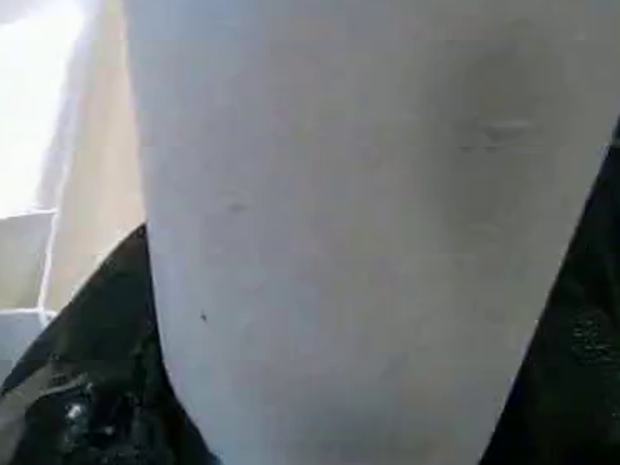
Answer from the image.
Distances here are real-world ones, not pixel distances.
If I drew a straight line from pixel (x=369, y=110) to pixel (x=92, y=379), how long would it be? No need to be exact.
They're about 4 centimetres apart.
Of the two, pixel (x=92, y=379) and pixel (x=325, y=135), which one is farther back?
Pixel (x=92, y=379) sits farther back.
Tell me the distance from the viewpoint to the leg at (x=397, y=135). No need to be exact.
5 centimetres.
